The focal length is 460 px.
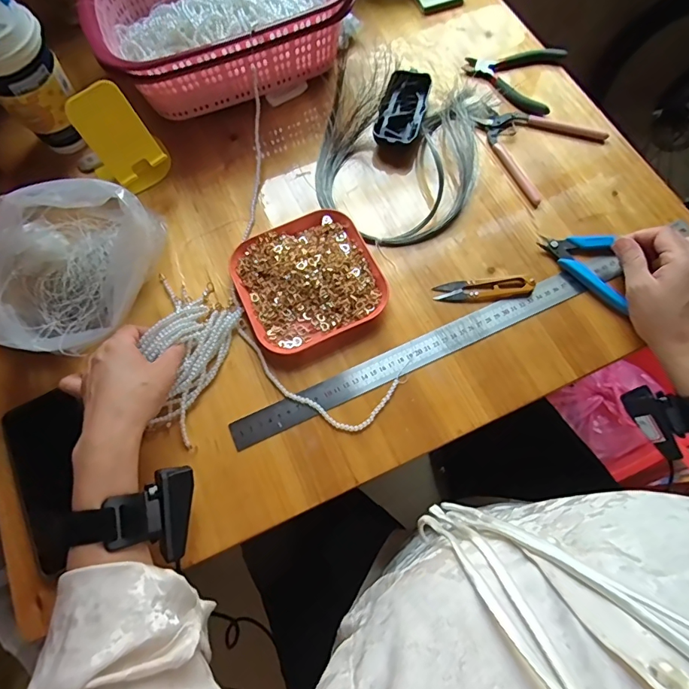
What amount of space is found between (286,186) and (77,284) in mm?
251

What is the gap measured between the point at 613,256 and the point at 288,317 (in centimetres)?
34.2

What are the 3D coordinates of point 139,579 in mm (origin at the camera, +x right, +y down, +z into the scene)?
(-142, 163, 317)

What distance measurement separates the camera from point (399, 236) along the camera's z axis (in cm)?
49.8

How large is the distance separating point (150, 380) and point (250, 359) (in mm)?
111

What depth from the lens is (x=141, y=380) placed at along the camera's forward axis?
37.3 centimetres

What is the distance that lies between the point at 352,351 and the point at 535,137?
0.35 metres

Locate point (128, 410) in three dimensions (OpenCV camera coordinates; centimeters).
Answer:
(-16.6, 5.1, 35.1)

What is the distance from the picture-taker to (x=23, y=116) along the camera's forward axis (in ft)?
1.66

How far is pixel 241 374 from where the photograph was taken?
0.46 meters

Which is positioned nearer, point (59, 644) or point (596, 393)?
point (59, 644)

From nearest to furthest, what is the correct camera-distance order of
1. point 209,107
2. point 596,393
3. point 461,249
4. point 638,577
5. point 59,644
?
point 638,577, point 59,644, point 461,249, point 209,107, point 596,393

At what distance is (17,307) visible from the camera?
1.458 feet

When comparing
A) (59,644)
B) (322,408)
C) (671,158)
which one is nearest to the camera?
(59,644)

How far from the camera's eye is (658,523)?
24.0 centimetres

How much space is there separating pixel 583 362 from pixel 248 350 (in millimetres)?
335

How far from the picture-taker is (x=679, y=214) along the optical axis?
50.0 centimetres

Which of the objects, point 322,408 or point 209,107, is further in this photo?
point 209,107

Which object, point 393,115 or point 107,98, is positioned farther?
point 393,115

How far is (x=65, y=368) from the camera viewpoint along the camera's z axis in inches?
18.80

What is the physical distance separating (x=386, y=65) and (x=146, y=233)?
0.33m

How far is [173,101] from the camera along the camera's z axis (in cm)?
54.0

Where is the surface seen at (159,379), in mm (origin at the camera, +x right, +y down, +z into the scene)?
(-155, 29, 383)
